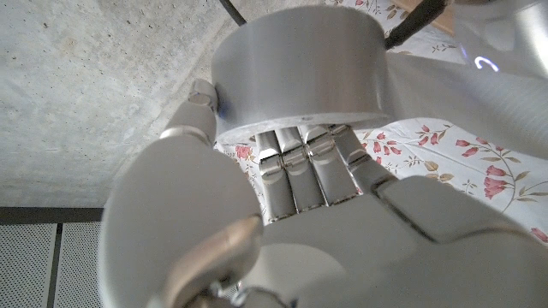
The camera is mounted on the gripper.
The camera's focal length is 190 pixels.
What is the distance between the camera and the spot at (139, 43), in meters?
Roughly 0.614 m.
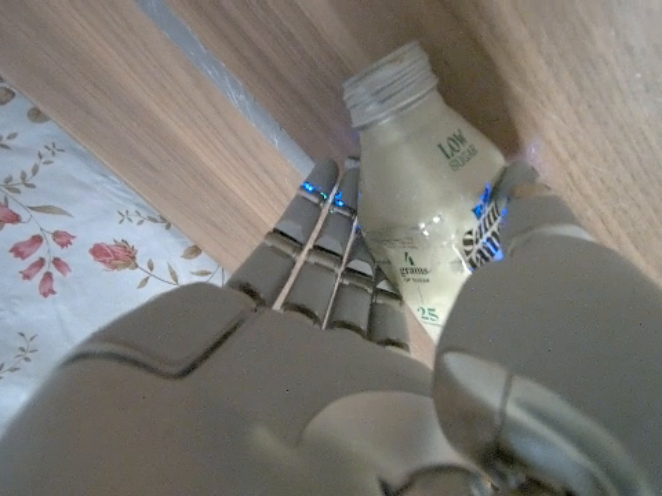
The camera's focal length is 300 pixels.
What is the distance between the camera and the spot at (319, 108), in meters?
Roughly 0.140 m.
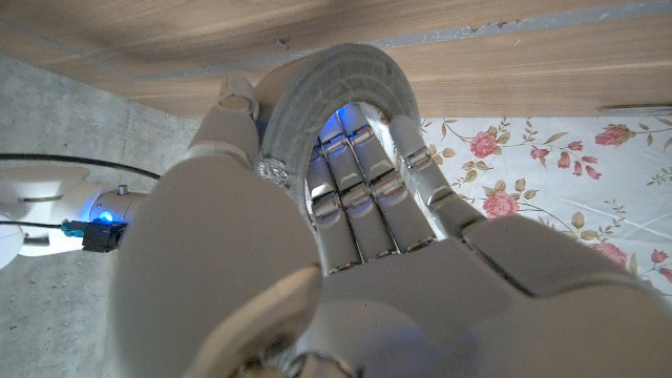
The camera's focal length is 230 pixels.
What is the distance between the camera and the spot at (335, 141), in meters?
Roughly 0.120 m.
